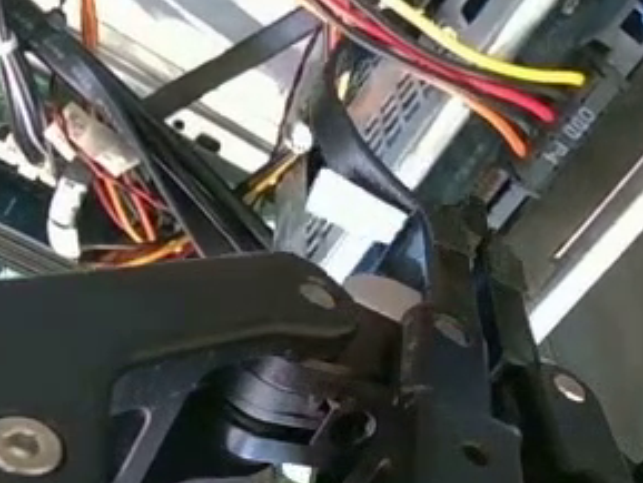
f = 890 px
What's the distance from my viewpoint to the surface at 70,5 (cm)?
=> 28.7
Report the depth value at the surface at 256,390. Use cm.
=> 10.5
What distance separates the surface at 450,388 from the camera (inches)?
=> 4.0
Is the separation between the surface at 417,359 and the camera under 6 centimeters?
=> no
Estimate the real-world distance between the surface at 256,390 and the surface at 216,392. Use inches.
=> 0.2
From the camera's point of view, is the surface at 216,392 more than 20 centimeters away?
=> no
